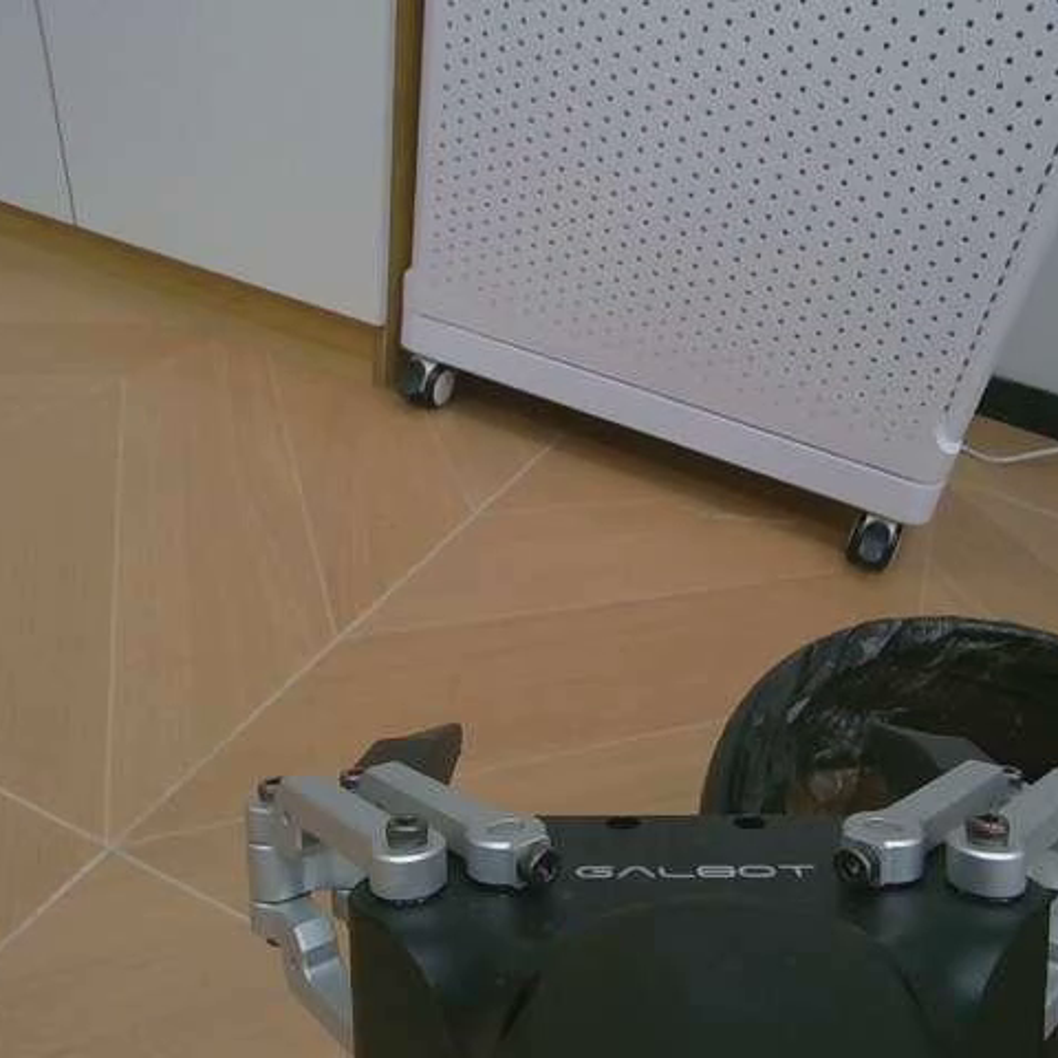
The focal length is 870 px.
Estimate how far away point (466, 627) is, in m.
0.654
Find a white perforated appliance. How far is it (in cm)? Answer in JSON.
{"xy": [743, 230], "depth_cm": 71.4}
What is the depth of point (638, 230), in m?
0.747
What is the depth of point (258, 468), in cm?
77.1
